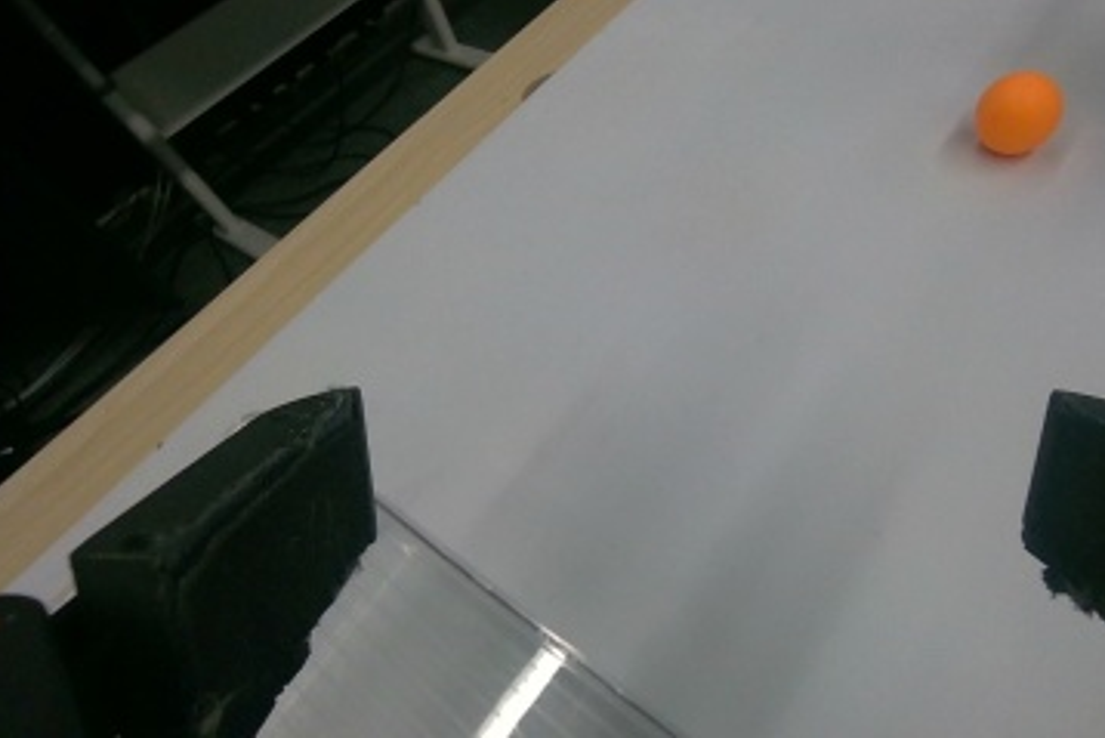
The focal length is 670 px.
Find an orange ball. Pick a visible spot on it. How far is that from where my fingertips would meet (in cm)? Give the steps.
Where the fingertips would meet: pixel (696, 412), depth ~ 11.4 cm
Orange ball: pixel (1017, 115), depth ~ 33.2 cm
Forward = object depth - fingertip depth = 33.2 - 11.4 = 21.8 cm
Right of the fingertips ~ 17.9 cm
Down from the fingertips ~ -13.3 cm
Total distance = sqrt(forward**2 + right**2 + down**2) = sqrt(21.8**2 + 17.9**2 + (-13.3)**2) = 31.2 cm
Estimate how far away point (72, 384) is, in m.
1.406
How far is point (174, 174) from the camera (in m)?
1.430
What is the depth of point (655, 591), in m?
0.268
